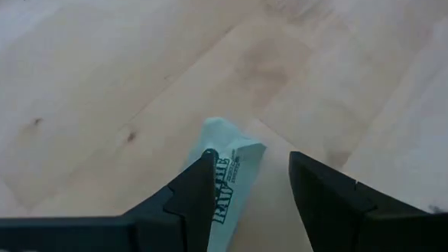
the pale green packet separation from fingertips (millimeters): 7
